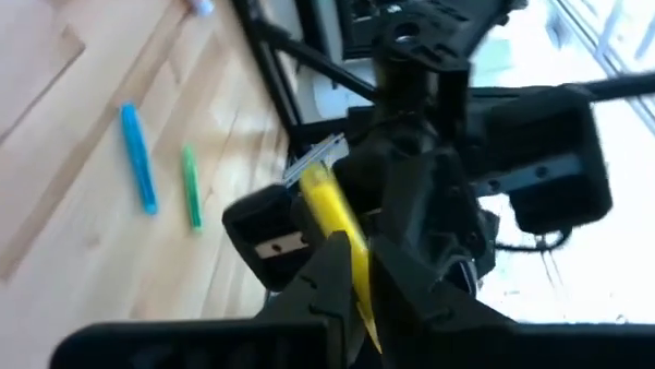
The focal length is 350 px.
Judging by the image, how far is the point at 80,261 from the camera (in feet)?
0.735

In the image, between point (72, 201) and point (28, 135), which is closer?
point (28, 135)

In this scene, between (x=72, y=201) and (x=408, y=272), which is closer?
(x=408, y=272)

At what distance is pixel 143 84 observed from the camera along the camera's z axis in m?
0.301

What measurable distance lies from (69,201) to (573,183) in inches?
11.07

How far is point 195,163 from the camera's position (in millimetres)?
357

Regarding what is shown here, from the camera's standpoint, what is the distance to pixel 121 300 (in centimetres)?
25.3

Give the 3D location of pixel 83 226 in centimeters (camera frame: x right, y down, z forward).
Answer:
(-15.9, 2.7, 23.0)

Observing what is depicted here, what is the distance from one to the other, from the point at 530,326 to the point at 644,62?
3.853 metres

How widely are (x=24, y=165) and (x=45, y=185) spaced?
15 mm

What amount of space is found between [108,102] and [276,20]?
490 mm

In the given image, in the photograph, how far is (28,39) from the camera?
20.9cm

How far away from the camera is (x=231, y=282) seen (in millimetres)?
409

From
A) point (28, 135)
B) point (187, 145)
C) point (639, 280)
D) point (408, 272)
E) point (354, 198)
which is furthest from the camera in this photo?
point (639, 280)

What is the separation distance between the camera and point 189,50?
37.8 cm

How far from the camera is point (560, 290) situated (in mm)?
2463

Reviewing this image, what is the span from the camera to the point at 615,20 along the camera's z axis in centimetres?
297.0

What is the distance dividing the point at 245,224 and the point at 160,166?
0.507 feet

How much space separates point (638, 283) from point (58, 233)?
10.493 ft

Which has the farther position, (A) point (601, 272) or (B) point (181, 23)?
(A) point (601, 272)

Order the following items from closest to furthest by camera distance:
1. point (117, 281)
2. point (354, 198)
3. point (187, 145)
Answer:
point (354, 198) → point (117, 281) → point (187, 145)

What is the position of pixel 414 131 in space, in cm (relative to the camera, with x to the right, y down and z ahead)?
(4.7, -2.8, 18.9)

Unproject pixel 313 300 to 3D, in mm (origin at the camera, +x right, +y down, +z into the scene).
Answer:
(-3, 21, 65)
